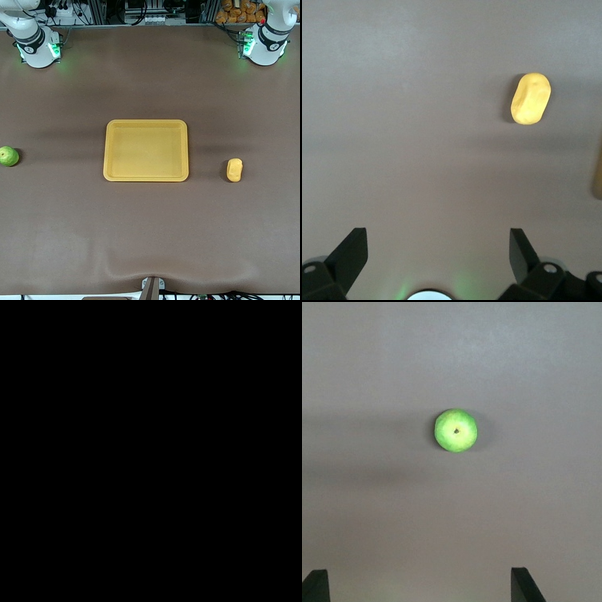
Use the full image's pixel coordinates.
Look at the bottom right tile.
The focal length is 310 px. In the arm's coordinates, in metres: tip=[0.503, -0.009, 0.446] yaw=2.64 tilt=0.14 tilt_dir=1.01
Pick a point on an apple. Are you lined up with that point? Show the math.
Apple: at (456, 429)
Spot straight below the gripper: (433, 432)
Offset right in the image ≈ 0.038 m
Offset up in the image ≈ 0.015 m
Image right, in the arm's axes = (cos(yaw), sin(yaw)) = (cos(2.64), sin(2.64)) = (-0.877, 0.481)
Image up, in the arm's axes = (-sin(yaw), cos(yaw)) = (-0.481, -0.877)
Move = offset right × image right + offset up × image up = 0.038 × (-0.877, 0.481) + 0.015 × (-0.481, -0.877) = (-0.041, 0.005) m
New position = tip + move = (0.503, -0.009) + (-0.041, 0.005) = (0.462, -0.004) m
Length of the move = √((-0.041)² + 0.005²) = 0.041 m
Lined up (within 0.02 m)? 0.041 ≥ 0.02, so no
